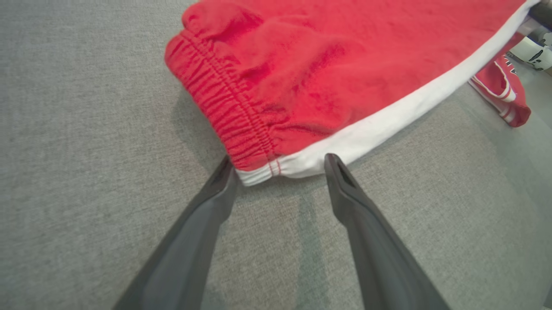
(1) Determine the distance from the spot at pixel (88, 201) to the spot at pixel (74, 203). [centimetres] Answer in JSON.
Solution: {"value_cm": 0.5}
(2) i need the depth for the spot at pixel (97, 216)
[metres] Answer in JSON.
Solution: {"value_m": 0.086}
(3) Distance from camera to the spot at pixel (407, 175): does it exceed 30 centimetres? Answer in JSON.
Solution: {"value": false}
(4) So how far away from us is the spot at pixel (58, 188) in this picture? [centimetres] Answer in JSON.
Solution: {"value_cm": 8.6}
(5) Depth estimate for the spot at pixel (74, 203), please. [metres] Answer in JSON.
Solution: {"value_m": 0.086}
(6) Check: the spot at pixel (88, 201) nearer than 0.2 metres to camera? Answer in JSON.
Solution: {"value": true}
